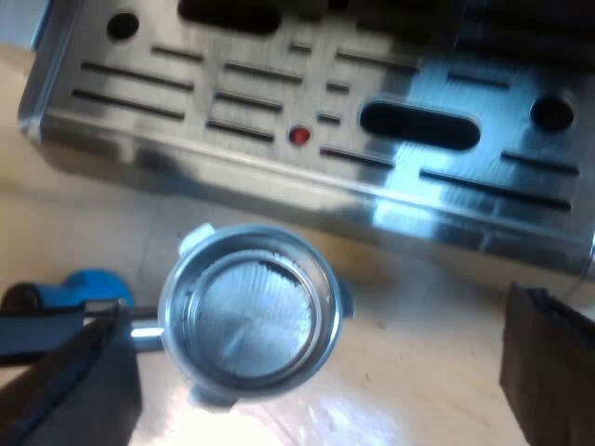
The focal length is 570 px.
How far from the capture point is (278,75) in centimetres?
28.5

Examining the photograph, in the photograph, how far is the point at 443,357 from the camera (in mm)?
302

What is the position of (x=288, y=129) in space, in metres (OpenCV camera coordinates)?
(-0.008, -0.051, 0.279)

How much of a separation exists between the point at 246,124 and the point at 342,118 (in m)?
0.048

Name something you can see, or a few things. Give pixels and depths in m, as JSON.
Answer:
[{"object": "wooden table", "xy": [418, 353], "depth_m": 0.305}, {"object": "blue tamper", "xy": [93, 286], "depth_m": 0.324}]

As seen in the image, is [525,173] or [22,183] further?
[22,183]

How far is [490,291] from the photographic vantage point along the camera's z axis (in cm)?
30.3

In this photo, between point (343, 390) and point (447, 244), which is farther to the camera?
point (343, 390)

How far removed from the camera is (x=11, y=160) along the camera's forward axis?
0.373 meters

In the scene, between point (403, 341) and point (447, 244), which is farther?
point (403, 341)

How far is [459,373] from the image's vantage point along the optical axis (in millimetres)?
299

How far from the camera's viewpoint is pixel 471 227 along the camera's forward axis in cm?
25.8

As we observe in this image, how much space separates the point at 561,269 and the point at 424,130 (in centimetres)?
8.8

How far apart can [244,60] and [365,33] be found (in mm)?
62

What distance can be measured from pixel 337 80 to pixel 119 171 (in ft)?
0.437

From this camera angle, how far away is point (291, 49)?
0.936ft

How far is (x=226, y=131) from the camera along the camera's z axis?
0.935 ft

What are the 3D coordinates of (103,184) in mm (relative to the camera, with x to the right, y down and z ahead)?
(-127, -31, 358)
